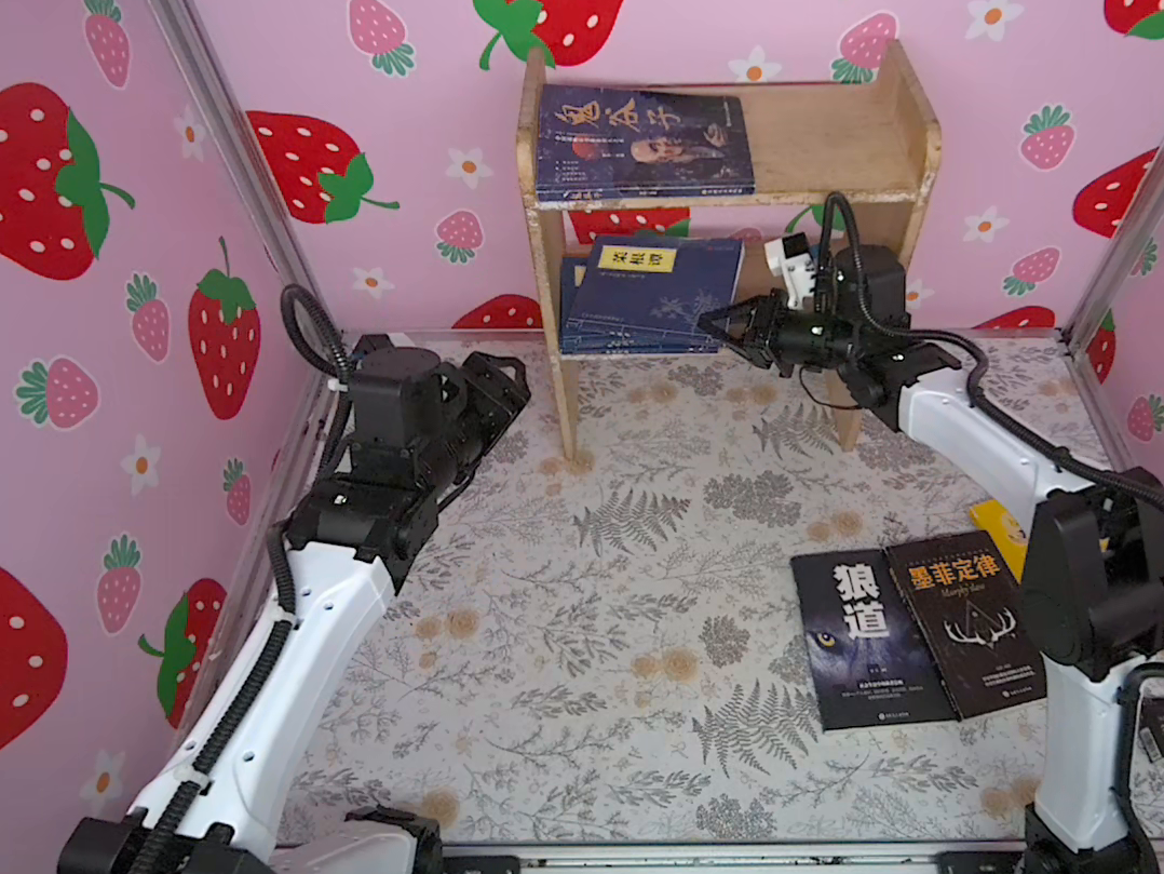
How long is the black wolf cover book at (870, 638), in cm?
20.5
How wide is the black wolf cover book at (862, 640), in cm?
13.4
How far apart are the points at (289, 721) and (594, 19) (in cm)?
80.0
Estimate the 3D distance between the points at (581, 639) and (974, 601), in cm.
46.7
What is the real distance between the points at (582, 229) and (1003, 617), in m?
0.76
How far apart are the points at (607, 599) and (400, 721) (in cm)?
26.6
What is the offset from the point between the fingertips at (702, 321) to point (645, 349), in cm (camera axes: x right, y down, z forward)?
-6.5, 2.8, 3.9
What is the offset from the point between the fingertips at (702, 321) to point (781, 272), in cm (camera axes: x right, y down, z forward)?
8.3, -4.9, -3.3
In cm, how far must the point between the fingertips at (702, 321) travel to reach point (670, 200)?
15.9
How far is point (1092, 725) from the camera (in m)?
0.59
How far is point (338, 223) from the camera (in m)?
1.12
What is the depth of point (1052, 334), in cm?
127.4
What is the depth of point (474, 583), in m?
0.97
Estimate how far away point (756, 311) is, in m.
0.83
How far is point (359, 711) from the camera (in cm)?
87.4
